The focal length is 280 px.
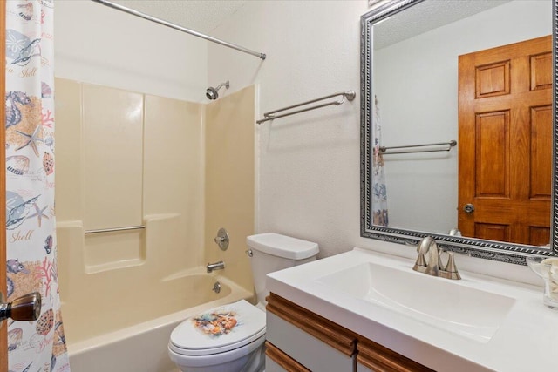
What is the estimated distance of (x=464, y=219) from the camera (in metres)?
0.98

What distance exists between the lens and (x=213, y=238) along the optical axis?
2.34 meters

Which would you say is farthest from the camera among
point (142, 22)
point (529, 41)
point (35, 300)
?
point (142, 22)

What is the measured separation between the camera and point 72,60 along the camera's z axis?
6.24 feet

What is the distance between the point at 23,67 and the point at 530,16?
1.74 m

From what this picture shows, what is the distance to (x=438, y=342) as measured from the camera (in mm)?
554

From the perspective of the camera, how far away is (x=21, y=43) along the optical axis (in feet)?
3.37

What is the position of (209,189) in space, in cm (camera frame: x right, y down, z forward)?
(-60, 3, 238)

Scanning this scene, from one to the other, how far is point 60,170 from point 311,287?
185 centimetres

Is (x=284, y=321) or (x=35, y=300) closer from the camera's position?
(x=35, y=300)

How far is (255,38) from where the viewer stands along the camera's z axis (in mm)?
1874

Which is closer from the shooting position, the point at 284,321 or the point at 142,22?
the point at 284,321

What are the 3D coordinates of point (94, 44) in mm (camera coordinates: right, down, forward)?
(-1323, -1013, 1985)

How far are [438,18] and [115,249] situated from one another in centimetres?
234

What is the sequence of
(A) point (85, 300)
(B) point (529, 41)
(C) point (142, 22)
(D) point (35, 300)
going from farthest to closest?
(C) point (142, 22), (A) point (85, 300), (B) point (529, 41), (D) point (35, 300)

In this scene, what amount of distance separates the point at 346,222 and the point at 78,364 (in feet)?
4.44

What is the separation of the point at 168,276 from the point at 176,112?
4.39 ft

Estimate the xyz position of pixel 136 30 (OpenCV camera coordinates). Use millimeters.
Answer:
(-1112, -1210, 2158)

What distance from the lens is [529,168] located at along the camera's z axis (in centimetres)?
85

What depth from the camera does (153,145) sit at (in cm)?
219

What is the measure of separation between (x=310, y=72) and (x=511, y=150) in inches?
38.4

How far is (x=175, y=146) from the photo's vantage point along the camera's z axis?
230cm

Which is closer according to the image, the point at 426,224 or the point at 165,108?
the point at 426,224
